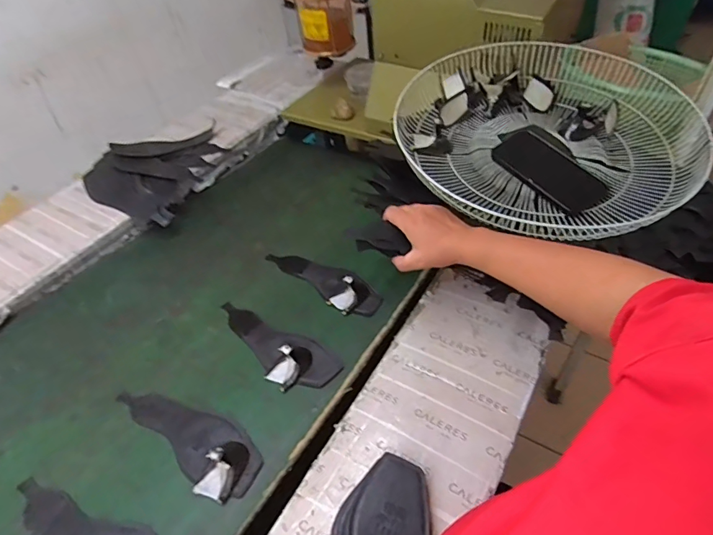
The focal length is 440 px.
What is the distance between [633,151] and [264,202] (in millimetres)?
708

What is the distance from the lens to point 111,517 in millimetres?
538

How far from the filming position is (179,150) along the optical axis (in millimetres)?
1011

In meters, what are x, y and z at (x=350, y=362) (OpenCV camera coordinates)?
(-0.007, 0.143, 0.674)

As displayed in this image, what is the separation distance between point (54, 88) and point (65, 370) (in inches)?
50.38

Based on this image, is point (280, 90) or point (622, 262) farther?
point (280, 90)

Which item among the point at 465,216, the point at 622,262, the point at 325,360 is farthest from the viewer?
the point at 325,360

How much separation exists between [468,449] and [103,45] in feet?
5.96

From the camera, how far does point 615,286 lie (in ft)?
1.37

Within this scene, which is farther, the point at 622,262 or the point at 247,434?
the point at 247,434

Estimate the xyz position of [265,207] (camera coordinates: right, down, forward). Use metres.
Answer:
(-0.194, -0.130, 0.982)

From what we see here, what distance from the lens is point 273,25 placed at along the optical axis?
7.024 ft

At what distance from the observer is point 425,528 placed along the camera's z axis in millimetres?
456

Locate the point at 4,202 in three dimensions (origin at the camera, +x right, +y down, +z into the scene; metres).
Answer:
(-1.149, -0.213, 1.569)

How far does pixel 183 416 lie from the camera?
24.57 inches

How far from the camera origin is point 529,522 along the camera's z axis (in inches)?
10.02

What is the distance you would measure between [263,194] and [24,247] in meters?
0.43

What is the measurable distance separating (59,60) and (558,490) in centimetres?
187.6

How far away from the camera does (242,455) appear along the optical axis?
57.7 centimetres

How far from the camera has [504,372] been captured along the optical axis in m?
0.58

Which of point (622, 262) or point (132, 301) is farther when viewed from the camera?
point (132, 301)

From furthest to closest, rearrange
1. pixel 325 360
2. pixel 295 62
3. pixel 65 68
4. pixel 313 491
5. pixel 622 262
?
1. pixel 65 68
2. pixel 295 62
3. pixel 325 360
4. pixel 313 491
5. pixel 622 262

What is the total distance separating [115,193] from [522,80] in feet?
2.69
